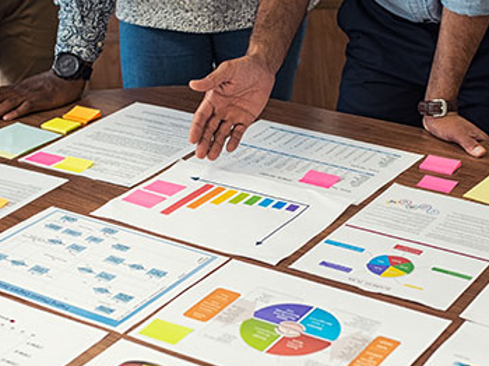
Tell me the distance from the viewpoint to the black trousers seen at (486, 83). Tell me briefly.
The depth of the black trousers seen at (486, 83) is 2612 millimetres.

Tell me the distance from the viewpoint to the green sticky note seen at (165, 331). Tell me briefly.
The depth of the green sticky note seen at (165, 331) is 1891 millimetres.

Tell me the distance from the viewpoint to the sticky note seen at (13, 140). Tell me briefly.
The depth of the sticky note seen at (13, 140) is 2410 millimetres.

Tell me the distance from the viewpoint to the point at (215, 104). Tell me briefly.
The depth of the point at (215, 104) is 2323 millimetres.

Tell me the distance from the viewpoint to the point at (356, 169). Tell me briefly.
The depth of the point at (356, 169) is 2313 millimetres.

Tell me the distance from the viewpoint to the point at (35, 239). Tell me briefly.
The depth of the point at (35, 239) is 2099 millimetres.

